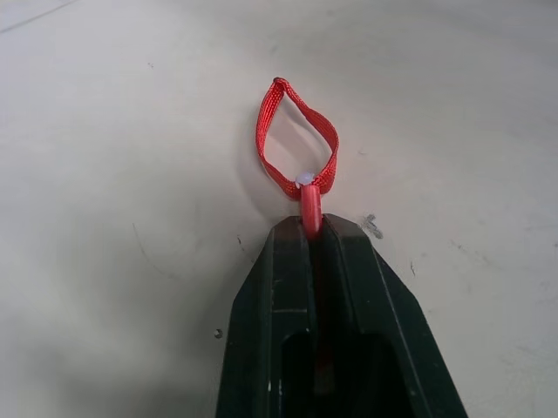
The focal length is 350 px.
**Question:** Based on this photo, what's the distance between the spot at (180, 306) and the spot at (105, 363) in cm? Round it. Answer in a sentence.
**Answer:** As the crow flies, the spot at (180, 306) to the spot at (105, 363) is 2 cm.

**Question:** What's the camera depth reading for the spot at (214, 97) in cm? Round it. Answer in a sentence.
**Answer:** The spot at (214, 97) sits 13 cm from the camera.

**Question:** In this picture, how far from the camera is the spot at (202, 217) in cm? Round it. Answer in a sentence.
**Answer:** Measured from the camera, the spot at (202, 217) is 11 cm away.

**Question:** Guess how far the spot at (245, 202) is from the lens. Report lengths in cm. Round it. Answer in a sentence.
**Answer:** The distance between the lens and the spot at (245, 202) is 11 cm.

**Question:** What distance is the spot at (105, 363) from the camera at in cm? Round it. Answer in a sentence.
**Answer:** The spot at (105, 363) lies at roughly 8 cm from the camera.

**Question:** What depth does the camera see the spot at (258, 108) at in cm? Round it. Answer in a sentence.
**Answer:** The z-distance from the camera to the spot at (258, 108) is 13 cm.

